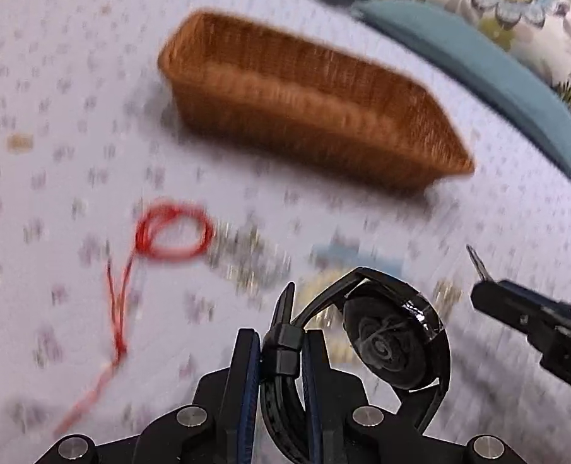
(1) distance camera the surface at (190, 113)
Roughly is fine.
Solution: 0.29 m
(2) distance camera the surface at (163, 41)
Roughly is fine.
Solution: 0.41 m
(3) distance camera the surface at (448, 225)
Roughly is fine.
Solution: 0.35 m
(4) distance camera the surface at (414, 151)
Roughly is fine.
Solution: 0.30 m
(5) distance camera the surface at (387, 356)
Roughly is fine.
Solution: 0.12 m
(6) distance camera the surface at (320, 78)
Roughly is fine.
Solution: 0.42 m
